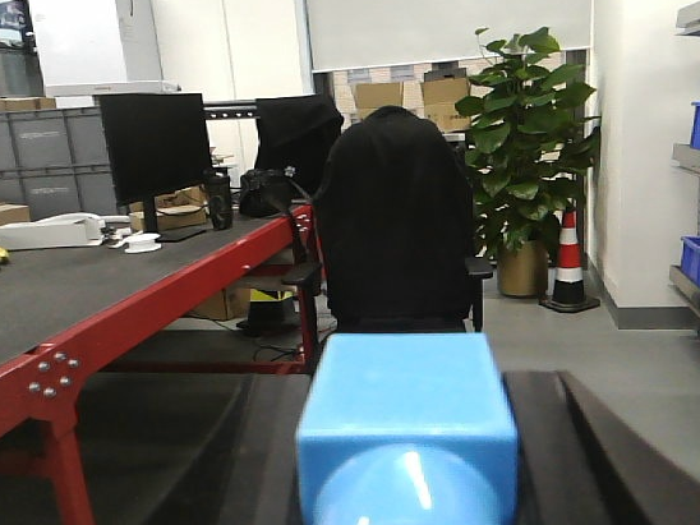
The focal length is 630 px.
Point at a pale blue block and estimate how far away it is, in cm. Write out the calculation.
Position in the image: (406, 405)
Opposite edges: (296, 454), (519, 454)
Apparent size = 519 - 296 = 223 px
Physical size ≈ 2.9 cm
Depth = focal length * physical size / apparent size = 630 * 2.9 / 223 = 8.2 cm
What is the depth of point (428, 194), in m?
2.063
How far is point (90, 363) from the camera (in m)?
1.236
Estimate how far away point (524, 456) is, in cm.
8.6
